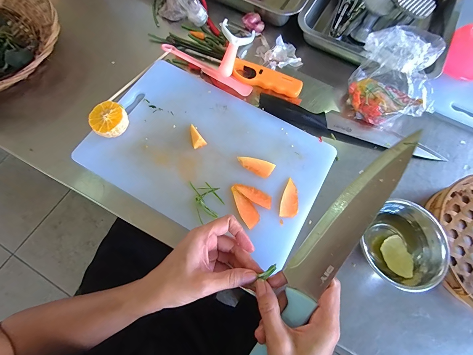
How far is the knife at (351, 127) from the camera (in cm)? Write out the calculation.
Edge pixels: (258, 105), (436, 153)
True span parallel to the image plane ~ 30.9 cm
Span in the image = sqrt((436 - 258)**2 + (153 - 105)**2) = 184 px
Focal length ~ 240 px
Depth = focal length * true span / span in the image = 240 * 30.9 / 184 = 40.3 cm
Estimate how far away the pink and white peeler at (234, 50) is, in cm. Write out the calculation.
Edge pixels: (226, 18), (226, 77)
True span parallel to the image plane ~ 10.6 cm
Span in the image = 77 - 18 = 59 px
Depth = focal length * true span / span in the image = 240 * 10.6 / 59 = 43.1 cm
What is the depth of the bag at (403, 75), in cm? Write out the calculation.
Edge pixels: (396, 25), (395, 118)
True span parallel to the image plane ~ 15.3 cm
Span in the image = sqrt((396 - 395)**2 + (118 - 25)**2) = 93 px
Depth = focal length * true span / span in the image = 240 * 15.3 / 93 = 39.5 cm
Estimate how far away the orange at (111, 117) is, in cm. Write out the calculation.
Edge pixels: (88, 119), (128, 119)
True span parallel to the image plane ~ 6.3 cm
Span in the image = 128 - 88 = 40 px
Depth = focal length * true span / span in the image = 240 * 6.3 / 40 = 37.8 cm
